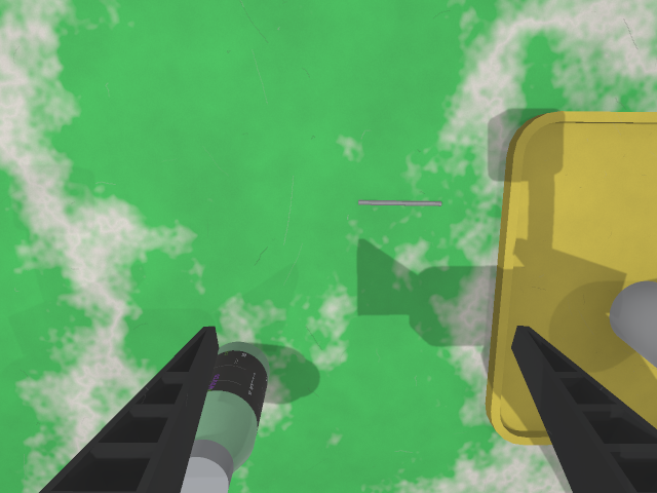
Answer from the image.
range to the tray at (573, 256) ... 305 mm
the bottle at (228, 418) depth (from camera) ... 230 mm
the tray at (573, 256) to point (29, 326) straight line ... 389 mm
range to point (364, 156) ... 291 mm
camera-to-point (254, 122) distance ... 284 mm
